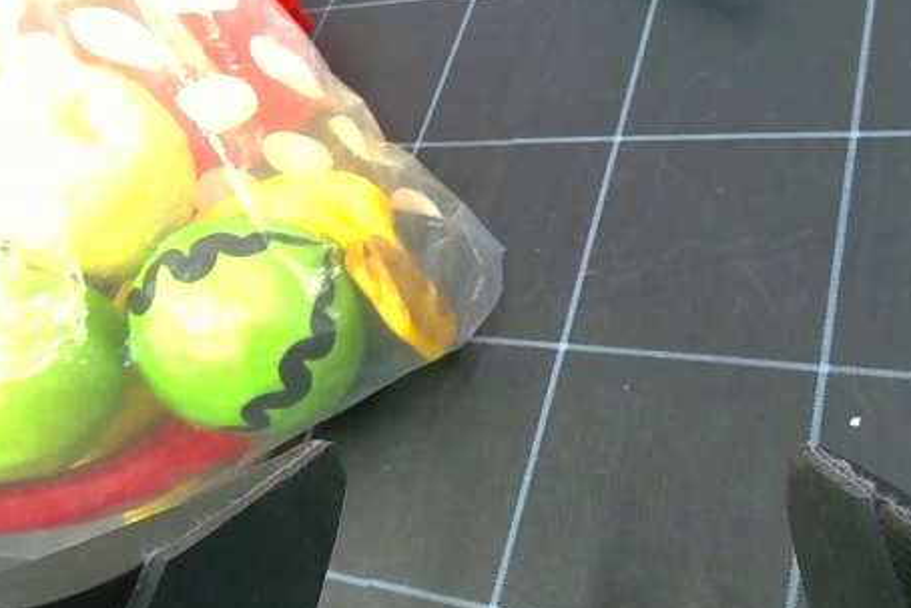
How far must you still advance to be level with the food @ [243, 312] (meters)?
Still 0.101 meters.
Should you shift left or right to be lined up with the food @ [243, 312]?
Left, I think.
